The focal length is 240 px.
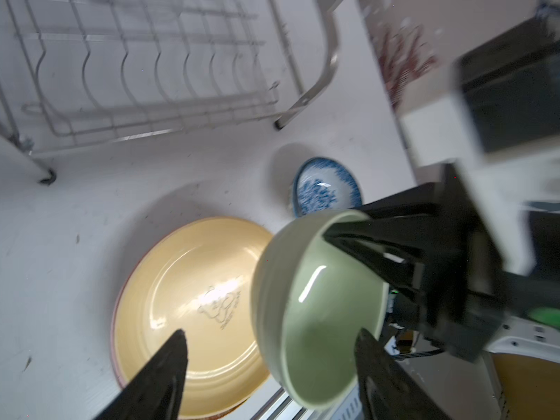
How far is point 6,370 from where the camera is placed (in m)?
0.20

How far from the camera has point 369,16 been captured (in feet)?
2.10

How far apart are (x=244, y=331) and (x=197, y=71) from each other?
33.7cm

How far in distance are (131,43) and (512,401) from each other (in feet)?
4.04

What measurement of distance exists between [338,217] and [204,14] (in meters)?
0.37

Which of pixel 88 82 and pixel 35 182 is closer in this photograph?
pixel 35 182

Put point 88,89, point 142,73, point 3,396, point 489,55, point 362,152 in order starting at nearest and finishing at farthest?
point 489,55, point 3,396, point 88,89, point 142,73, point 362,152

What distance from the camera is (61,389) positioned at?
8.65 inches

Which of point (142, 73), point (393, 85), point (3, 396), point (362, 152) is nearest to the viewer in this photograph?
point (3, 396)

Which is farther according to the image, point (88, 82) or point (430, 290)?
point (88, 82)

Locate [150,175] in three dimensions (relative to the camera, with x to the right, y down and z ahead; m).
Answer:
(-0.159, -0.039, 0.283)

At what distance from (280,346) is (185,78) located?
333 mm

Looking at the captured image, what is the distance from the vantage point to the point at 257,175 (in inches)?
14.44

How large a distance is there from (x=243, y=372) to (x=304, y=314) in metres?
0.16

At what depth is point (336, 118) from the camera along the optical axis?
0.49 meters

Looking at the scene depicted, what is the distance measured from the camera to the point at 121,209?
26.2 centimetres

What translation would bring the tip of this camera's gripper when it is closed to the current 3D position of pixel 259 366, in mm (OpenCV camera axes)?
(-20, 131, 199)

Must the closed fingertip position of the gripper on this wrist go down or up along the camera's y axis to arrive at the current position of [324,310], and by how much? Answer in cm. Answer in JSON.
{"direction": "down", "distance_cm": 2.9}

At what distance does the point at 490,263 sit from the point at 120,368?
0.29 m

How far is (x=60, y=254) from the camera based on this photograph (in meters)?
0.23

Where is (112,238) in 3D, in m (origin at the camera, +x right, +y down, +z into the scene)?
(-0.186, 0.029, 0.255)

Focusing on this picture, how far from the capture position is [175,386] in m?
0.08

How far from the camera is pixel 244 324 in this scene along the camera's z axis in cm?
29.6

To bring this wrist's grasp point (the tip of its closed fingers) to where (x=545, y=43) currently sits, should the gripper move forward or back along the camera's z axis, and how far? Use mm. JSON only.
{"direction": "back", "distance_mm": 23}

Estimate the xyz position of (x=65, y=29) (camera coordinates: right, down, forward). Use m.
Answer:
(-0.240, -0.189, 0.249)

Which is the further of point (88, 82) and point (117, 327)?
point (88, 82)

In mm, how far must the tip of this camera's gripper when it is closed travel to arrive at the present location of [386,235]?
95
